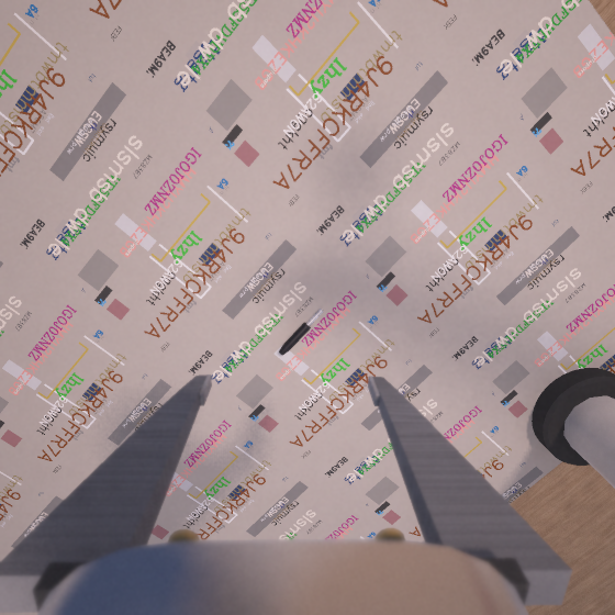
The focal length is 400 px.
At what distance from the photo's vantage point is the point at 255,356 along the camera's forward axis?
342 millimetres

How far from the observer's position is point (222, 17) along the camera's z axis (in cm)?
27.0

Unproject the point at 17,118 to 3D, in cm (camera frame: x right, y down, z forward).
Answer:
(-20.4, -13.3, 28.3)

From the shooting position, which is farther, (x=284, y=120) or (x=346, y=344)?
(x=346, y=344)

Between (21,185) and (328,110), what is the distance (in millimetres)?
232

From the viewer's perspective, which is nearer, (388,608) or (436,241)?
(388,608)

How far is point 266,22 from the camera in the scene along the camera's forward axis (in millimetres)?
272

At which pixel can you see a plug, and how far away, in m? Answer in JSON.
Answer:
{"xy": [299, 333], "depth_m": 0.330}

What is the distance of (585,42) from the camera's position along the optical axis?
28.3cm

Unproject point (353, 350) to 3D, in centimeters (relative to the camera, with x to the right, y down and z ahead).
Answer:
(3.9, 3.7, 34.4)

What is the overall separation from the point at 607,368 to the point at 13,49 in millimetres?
526

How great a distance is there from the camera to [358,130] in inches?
11.57

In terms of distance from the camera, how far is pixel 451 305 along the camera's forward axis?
0.336m

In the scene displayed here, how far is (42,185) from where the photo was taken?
29.6 cm

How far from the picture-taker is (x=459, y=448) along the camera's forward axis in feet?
1.237

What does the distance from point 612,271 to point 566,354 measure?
7.7 cm

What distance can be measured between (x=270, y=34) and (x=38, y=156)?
186mm

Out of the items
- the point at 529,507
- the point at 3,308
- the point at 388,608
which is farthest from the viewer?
the point at 529,507
